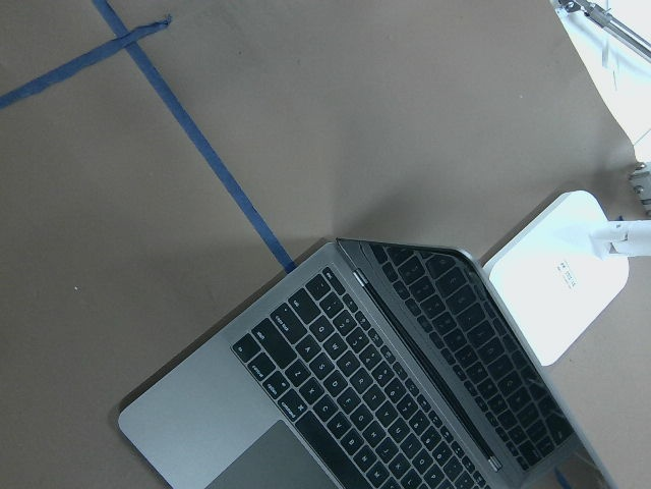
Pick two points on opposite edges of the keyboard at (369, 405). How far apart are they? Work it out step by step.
True span ≈ 10.3 cm
Endpoints: (313, 449), (409, 376)
Apparent span = √((409 − 313)² + (449 − 376)²) = 121 px
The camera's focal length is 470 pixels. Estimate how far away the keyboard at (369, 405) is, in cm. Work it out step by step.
Distance = focal length × true span / apparent span = 470 × 10.3 / 121 = 40.0 cm
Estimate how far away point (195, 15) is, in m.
0.373
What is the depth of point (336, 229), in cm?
40.7
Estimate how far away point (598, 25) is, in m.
0.672
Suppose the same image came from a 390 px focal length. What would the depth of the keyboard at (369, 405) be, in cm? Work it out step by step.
Distance = focal length × true span / apparent span = 390 × 10.3 / 121 = 33.2 cm
